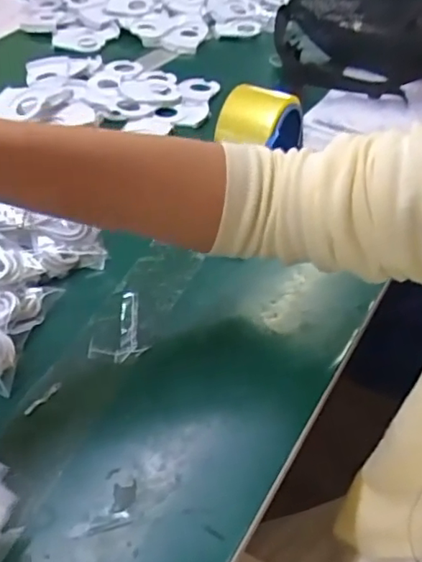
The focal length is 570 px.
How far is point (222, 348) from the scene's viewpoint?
454 mm

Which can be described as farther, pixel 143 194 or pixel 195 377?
pixel 195 377

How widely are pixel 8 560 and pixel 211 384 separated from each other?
6.75 inches

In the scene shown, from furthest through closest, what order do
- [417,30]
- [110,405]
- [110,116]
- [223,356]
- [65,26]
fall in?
[65,26]
[417,30]
[110,116]
[223,356]
[110,405]

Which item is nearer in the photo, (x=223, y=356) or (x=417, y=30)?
(x=223, y=356)

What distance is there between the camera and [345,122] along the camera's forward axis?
717 mm

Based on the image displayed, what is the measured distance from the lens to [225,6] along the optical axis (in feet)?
3.23

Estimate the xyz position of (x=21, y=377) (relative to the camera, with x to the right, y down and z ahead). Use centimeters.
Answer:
(-13.8, 7.1, 41.9)

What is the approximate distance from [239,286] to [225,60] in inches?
20.13

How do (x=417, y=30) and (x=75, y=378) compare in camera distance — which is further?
(x=417, y=30)

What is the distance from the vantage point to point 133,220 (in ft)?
1.21

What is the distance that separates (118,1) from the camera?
3.142 ft

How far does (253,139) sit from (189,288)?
0.577ft

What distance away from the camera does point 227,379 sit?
0.43 meters

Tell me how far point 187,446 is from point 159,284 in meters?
0.16

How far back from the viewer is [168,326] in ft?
1.52

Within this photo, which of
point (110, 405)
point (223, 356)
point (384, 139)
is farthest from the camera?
point (223, 356)

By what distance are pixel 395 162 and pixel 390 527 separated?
29.1cm

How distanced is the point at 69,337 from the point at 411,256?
26.4 centimetres

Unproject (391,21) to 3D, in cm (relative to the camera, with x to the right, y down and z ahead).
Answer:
(25.9, -37.1, 80.8)

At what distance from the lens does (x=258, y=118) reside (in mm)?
561

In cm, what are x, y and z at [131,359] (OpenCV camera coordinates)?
(-6.0, 6.0, 43.4)

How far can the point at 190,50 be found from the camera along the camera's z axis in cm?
89.9
